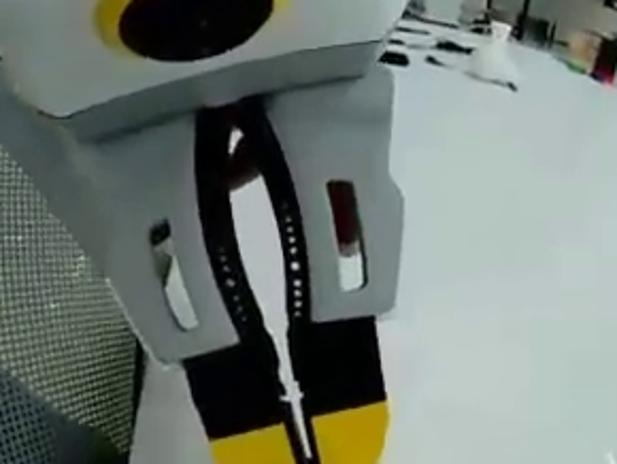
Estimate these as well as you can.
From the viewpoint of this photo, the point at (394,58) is 79 cm away.
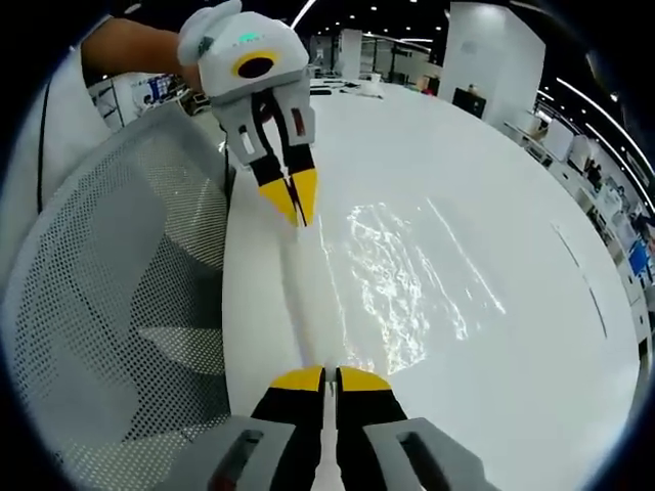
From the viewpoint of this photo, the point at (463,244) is 21 cm away.
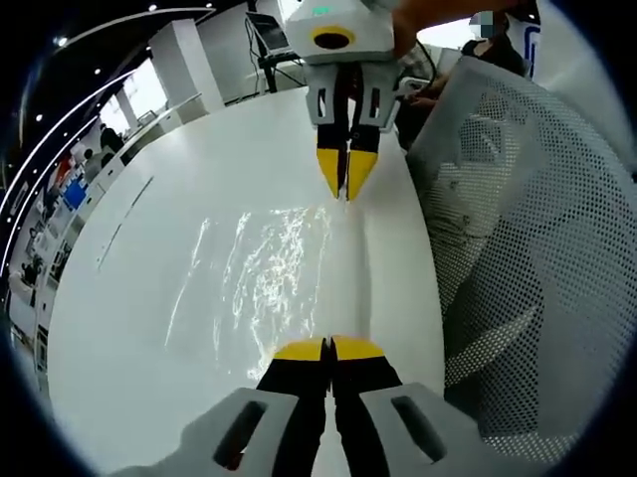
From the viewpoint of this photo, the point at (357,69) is 14 cm away.
